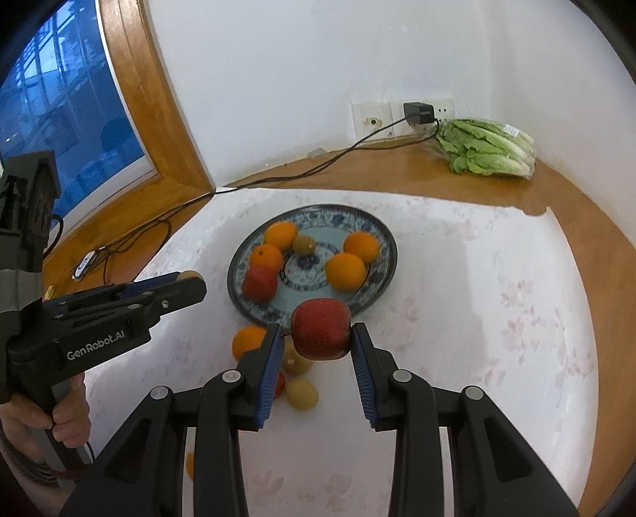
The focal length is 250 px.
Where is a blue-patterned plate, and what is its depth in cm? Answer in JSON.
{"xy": [328, 223], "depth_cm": 29.6}
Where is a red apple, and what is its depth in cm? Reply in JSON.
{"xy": [321, 322], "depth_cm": 11.1}
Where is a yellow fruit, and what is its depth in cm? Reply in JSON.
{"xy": [345, 271], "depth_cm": 20.7}
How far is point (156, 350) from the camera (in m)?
0.221
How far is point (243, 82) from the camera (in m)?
0.350
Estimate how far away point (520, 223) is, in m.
0.235
